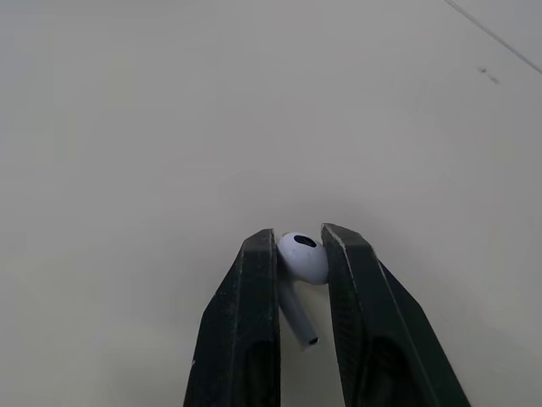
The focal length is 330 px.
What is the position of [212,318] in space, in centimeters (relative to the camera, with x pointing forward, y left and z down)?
(6.5, 1.2, 2.2)

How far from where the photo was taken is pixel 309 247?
3.50 inches

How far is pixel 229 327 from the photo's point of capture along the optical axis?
0.062m

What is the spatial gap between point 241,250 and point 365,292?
0.096ft

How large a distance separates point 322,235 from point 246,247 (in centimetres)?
2.6

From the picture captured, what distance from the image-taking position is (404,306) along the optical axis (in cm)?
6.5

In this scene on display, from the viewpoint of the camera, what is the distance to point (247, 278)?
0.070 m

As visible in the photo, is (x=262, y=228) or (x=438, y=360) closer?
(x=438, y=360)

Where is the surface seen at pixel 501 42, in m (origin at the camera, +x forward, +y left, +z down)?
(0.183, -0.130, -0.091)

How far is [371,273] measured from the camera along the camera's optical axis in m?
0.070

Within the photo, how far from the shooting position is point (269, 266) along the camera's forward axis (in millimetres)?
72

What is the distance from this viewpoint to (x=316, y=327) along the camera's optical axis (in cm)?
9.6

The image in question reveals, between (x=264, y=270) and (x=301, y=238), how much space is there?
0.076ft

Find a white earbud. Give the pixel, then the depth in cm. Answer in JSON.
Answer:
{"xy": [301, 257], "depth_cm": 8.7}

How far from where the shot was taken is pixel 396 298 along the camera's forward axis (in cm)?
6.6
